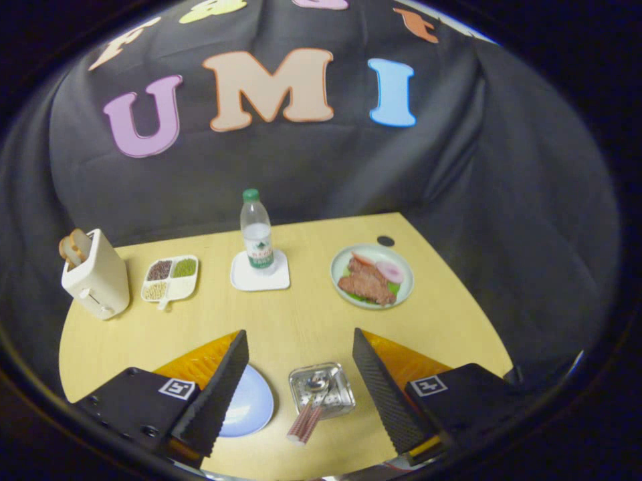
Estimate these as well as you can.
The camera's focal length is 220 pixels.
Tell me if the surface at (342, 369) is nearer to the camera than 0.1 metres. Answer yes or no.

No

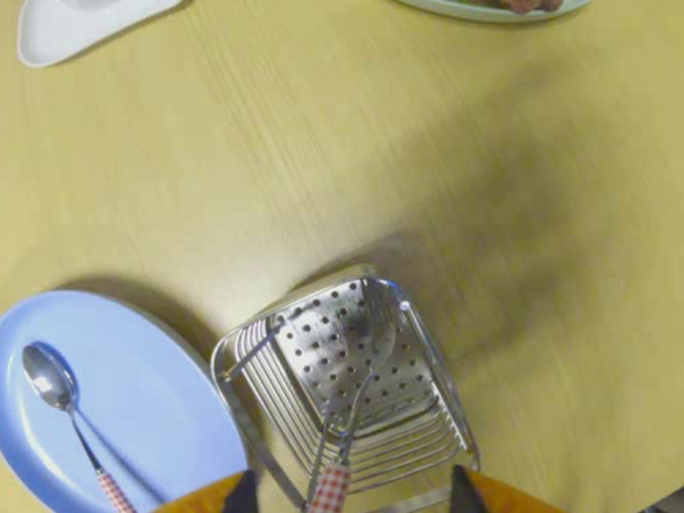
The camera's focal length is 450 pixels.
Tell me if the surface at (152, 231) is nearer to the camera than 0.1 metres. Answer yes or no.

No

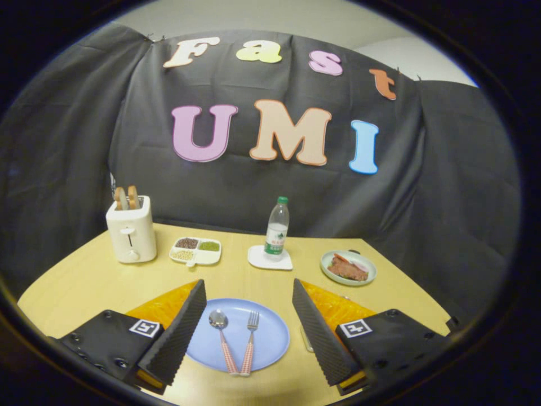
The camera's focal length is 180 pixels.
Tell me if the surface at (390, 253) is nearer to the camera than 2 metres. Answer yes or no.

Yes

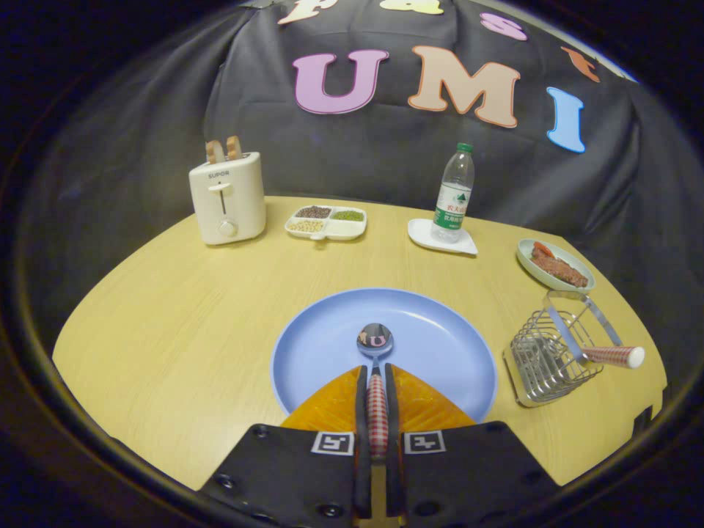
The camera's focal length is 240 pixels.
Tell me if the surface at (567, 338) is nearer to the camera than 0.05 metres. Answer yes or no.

No

